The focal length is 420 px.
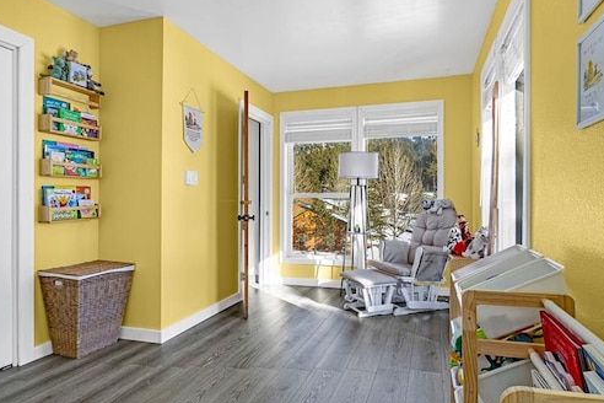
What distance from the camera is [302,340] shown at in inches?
131

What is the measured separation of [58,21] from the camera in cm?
313

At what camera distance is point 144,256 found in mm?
3341

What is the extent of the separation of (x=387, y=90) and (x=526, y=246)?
3.44 meters

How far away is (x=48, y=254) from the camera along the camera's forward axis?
3.04m

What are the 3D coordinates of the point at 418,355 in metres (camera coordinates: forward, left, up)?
(3.01, -0.83, -1.11)

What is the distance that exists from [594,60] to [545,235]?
0.80m

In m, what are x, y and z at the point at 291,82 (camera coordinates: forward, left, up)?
(5.19, 0.13, 1.45)

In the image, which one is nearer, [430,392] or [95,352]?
[430,392]

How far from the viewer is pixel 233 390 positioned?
2.44m

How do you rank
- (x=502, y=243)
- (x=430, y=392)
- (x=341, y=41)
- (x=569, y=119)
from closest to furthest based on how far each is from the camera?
(x=569, y=119)
(x=430, y=392)
(x=502, y=243)
(x=341, y=41)

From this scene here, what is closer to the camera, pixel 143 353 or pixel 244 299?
pixel 143 353

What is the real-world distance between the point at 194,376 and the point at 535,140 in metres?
2.34

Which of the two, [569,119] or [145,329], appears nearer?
[569,119]

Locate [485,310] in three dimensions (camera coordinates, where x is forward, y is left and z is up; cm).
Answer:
(135, -59, -35)

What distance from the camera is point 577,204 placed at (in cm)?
144

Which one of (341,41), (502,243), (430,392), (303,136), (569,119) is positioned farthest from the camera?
(303,136)

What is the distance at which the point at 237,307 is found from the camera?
171 inches

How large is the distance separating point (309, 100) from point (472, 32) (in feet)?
7.49

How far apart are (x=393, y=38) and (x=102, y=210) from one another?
9.56 feet

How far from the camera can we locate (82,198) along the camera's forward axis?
3297 millimetres

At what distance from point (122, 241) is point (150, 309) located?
60 centimetres

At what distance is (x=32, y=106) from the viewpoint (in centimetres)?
291
